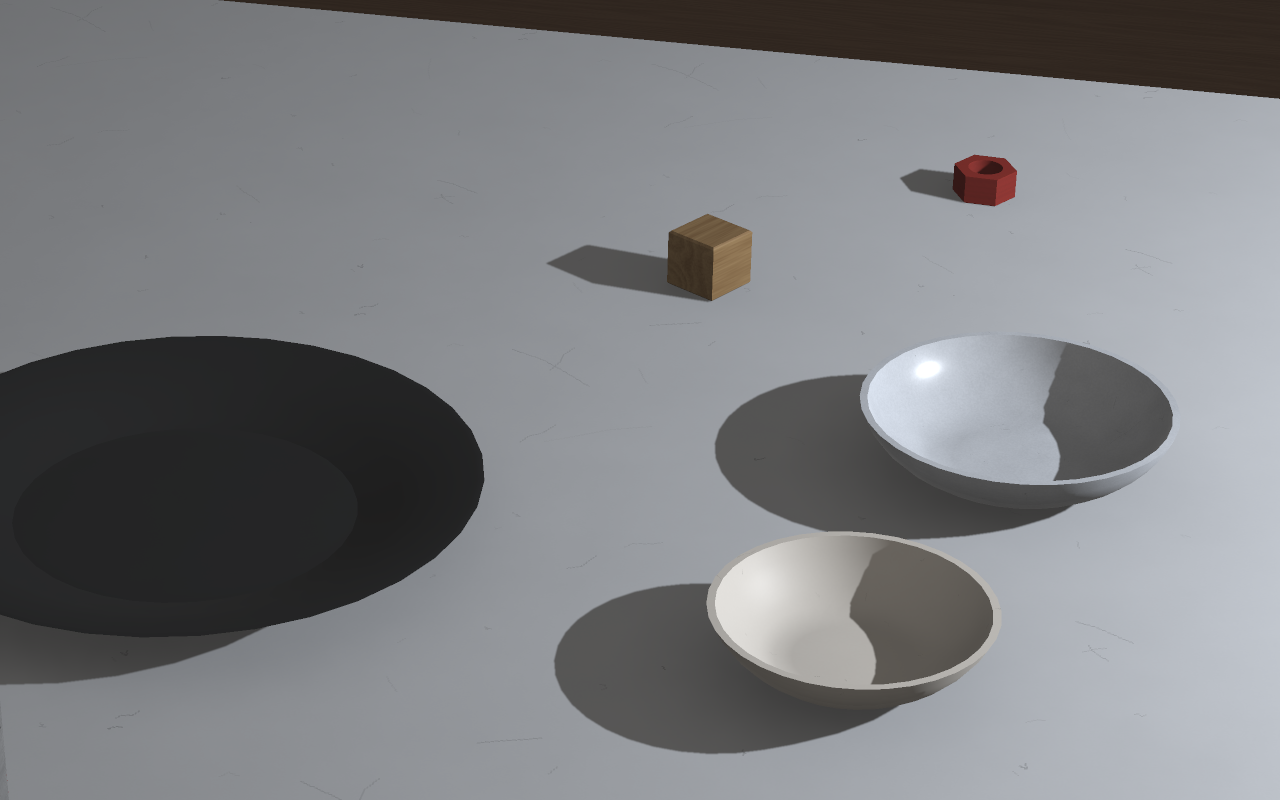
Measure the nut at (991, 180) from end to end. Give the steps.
Real size ≈ 2.9 cm
Edges: (953, 177), (1015, 183)
Size in pixels = √((1015 - 953)² + (183 - 177)²) = 62 px
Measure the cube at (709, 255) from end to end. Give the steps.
Real size ≈ 3.9 cm
Edges: (708, 299), (710, 215)
Size in pixels = √((710 - 708)² + (299 - 215)²) = 84 px
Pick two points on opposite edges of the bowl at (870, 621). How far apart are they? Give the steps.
Real size ≈ 10.2 cm
Edges: (707, 609), (998, 631)
Size in pixels = √((998 - 707)² + (631 - 609)²) = 292 px
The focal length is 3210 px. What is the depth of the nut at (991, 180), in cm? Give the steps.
Distance = focal length · real size / size in pixels = 3210 · 2.9 / 62 = 150.1 cm
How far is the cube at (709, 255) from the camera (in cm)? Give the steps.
Distance = focal length · real size / size in pixels = 3210 · 3.9 / 84 = 149.0 cm
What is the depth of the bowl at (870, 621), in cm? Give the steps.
Distance = focal length · real size / size in pixels = 3210 · 10.2 / 292 = 112.1 cm
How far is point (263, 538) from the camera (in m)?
1.213
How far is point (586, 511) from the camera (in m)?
1.243
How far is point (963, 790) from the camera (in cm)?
108.6
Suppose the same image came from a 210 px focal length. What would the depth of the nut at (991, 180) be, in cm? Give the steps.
Distance = focal length · real size / size in pixels = 210 · 2.9 / 62 = 9.8 cm
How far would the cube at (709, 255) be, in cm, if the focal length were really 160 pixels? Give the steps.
Distance = focal length · real size / size in pixels = 160 · 3.9 / 84 = 7.4 cm
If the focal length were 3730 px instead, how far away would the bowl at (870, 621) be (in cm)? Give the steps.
Distance = focal length · real size / size in pixels = 3730 · 10.2 / 292 = 130.3 cm
